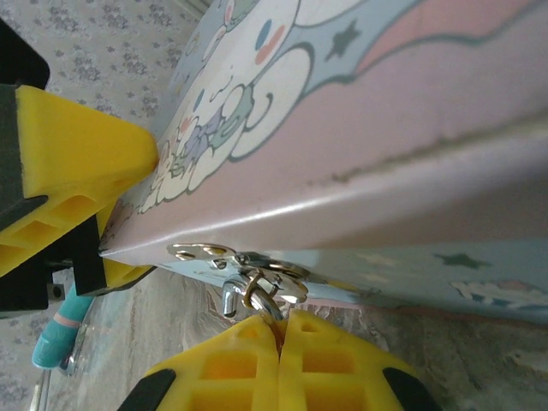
Which one is deeper in the image, the spot at (220, 175) or the spot at (8, 143)?
Answer:
spot at (8, 143)
Estimate the camera's range to the clasp at (199, 252). Use centimetres. Just the number.
Answer:
7.8
distance the spot at (37, 269) and the clasp at (199, 252)
Use centimetres. Just the number.
Answer:
11.7
